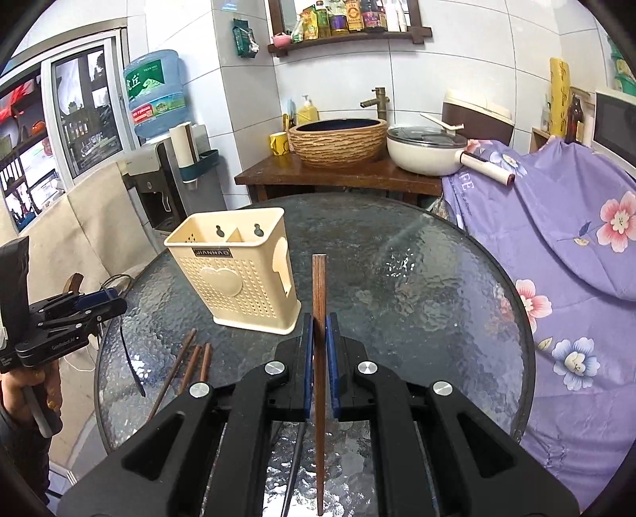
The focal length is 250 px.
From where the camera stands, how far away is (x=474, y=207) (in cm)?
60.1

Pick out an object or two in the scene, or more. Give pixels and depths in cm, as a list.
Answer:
- single brown chopstick [318,302]: 12.0 cm

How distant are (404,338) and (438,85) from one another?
42.39 inches

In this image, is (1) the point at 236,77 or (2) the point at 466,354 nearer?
(2) the point at 466,354

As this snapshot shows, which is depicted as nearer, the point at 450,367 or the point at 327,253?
the point at 450,367

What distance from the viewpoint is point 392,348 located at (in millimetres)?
287

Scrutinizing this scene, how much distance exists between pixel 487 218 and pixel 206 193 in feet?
3.634

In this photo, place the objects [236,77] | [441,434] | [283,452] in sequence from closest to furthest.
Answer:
[441,434]
[283,452]
[236,77]

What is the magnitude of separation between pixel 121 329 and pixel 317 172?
0.755 meters

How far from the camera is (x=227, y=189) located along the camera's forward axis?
1.092 metres

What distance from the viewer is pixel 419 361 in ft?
0.873

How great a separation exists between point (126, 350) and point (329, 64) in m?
1.295

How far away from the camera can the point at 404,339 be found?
0.295 meters

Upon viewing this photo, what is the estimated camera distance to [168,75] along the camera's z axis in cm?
64.4

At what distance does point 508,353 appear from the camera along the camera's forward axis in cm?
23.7

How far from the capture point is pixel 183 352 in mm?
310

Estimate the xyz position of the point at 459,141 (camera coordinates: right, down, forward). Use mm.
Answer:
(449, -365, 616)

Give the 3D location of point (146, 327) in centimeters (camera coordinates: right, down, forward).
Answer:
(-31.4, 12.9, 35.6)
